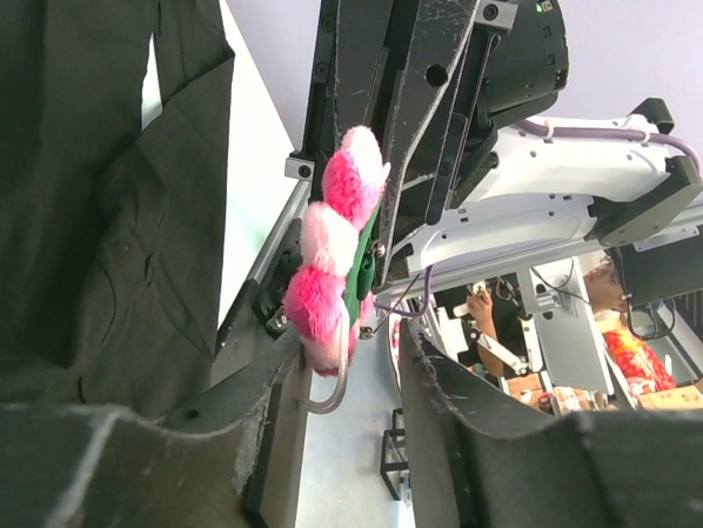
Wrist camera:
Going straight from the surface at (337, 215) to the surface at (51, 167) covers 22.8 cm.
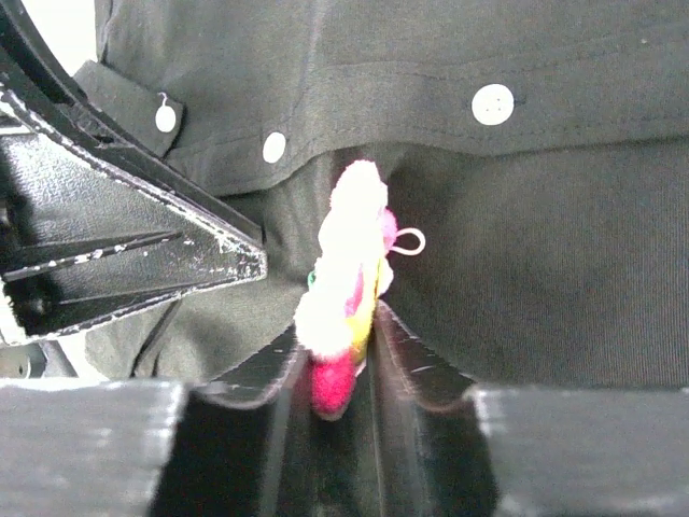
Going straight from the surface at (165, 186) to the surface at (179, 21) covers 11.0 cm.
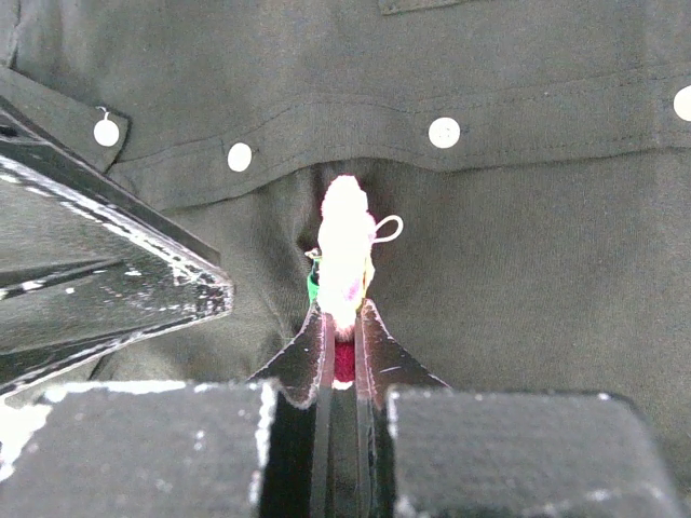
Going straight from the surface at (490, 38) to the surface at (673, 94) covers 6.6 cm.
